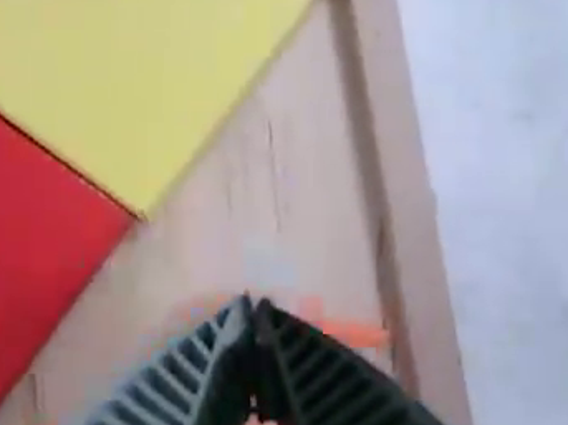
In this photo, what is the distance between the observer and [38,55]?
15.2 cm

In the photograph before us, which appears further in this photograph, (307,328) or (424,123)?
(424,123)

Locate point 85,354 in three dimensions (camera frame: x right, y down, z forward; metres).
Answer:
(-0.040, 0.029, 0.153)

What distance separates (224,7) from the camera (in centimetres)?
15.6

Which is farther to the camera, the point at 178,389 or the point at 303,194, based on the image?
the point at 303,194

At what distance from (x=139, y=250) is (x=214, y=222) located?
0.016 meters

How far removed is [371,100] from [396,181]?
18 millimetres

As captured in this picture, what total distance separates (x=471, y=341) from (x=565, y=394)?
23 millimetres

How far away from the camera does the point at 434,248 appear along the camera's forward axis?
0.156 metres

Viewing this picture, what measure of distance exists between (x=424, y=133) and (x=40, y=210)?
0.081 meters

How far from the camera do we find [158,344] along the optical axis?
154 mm

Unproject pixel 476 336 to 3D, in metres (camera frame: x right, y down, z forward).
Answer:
(0.041, 0.026, 0.158)

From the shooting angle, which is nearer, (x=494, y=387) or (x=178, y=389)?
(x=178, y=389)

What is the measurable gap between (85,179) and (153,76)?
25 mm

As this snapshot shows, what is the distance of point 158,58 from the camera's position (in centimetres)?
15.4

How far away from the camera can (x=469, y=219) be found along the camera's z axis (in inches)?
6.30

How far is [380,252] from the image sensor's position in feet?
0.518

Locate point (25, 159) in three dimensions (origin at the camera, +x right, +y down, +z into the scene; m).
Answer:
(-0.051, -0.011, 0.149)

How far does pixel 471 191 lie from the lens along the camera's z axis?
0.160 meters

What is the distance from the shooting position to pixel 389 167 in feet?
0.515
